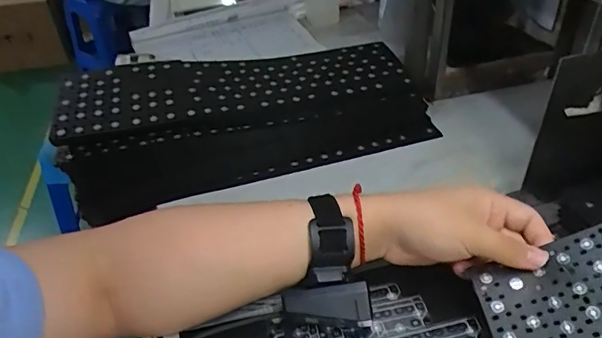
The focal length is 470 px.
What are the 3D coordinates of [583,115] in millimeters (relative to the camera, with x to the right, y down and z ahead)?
(257, -48, 427)

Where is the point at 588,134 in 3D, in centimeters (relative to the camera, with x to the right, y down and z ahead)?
(26.9, -3.2, 44.1)

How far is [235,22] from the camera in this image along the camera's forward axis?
2.711ft

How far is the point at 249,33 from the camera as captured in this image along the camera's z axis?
828 mm

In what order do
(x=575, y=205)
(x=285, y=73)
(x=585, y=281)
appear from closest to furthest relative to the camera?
(x=585, y=281)
(x=575, y=205)
(x=285, y=73)

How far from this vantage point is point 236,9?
32.87 inches

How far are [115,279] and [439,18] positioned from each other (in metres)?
0.49

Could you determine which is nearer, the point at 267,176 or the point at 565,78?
the point at 565,78

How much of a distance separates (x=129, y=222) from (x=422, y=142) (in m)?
0.36

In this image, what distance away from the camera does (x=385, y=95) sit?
584 mm

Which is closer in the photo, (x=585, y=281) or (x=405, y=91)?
(x=585, y=281)

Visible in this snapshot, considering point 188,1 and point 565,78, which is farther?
point 188,1

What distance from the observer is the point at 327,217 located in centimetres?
37.8

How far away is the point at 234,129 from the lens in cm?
54.5

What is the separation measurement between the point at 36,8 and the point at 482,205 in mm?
2133

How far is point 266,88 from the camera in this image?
1.896 ft

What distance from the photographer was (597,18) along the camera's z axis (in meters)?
0.67

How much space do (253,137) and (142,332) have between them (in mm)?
250

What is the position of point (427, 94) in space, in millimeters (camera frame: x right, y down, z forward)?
(179, -106, 667)

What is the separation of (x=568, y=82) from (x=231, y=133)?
341mm

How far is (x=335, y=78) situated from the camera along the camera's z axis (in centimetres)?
60.0

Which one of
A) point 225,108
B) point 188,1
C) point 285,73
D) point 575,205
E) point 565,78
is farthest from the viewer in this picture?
point 188,1

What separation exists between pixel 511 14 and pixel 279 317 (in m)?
0.75
